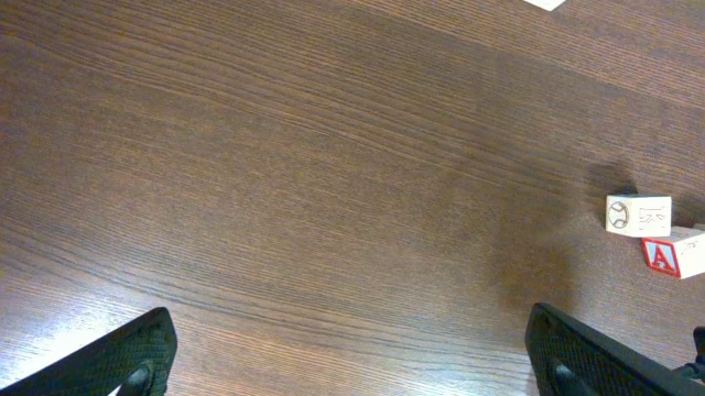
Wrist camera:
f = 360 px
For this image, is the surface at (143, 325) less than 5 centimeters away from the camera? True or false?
false
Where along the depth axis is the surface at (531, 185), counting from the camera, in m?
0.294 meters, roughly.
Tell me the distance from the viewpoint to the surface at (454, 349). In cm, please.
Close to 30.1 centimeters.
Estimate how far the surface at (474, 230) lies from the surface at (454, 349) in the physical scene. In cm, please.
Just about 10.3 centimeters.
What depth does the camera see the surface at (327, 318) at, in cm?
29.4 centimeters or so.
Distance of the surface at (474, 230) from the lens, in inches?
Approximately 11.6 inches.
